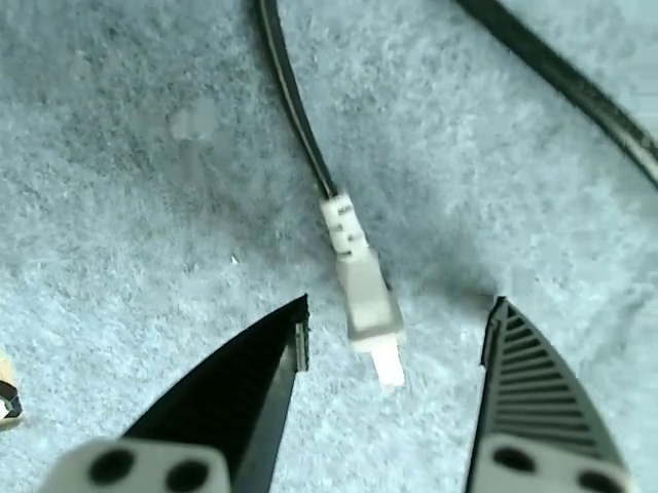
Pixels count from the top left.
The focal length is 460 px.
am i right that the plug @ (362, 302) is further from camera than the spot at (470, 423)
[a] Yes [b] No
[b] No
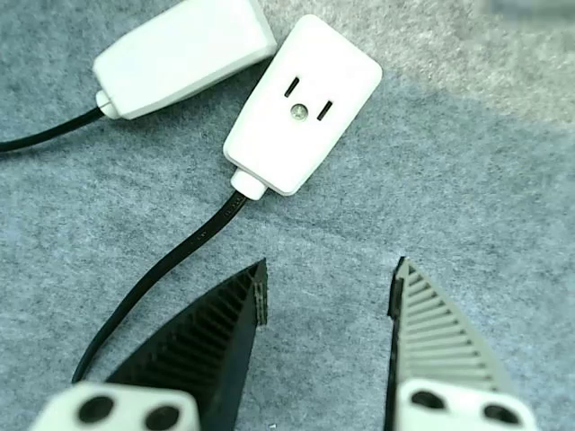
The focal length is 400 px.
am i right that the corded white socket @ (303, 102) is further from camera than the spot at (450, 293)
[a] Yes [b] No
[b] No
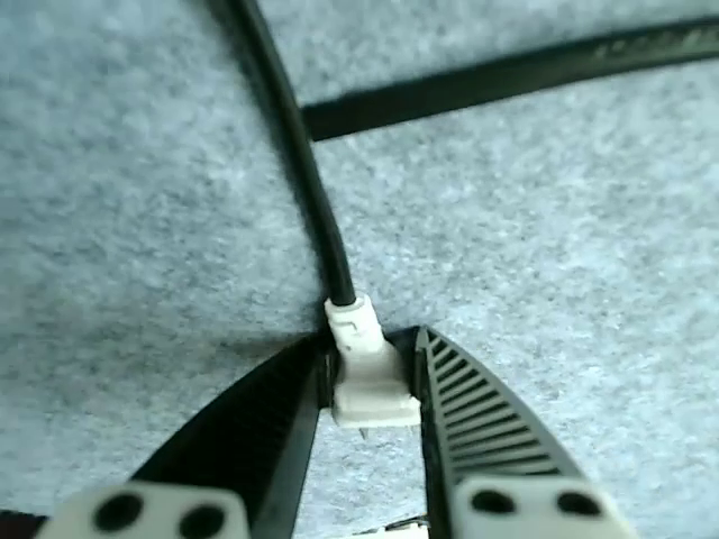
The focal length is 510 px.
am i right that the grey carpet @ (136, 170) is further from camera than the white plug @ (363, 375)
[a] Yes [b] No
[b] No
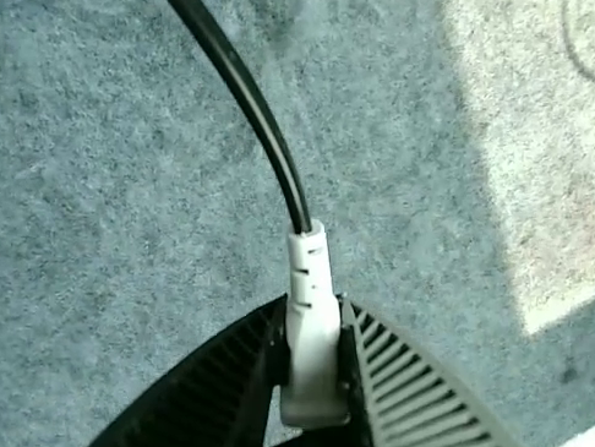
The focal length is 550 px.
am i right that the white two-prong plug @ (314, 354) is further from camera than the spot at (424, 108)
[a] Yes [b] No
[b] No
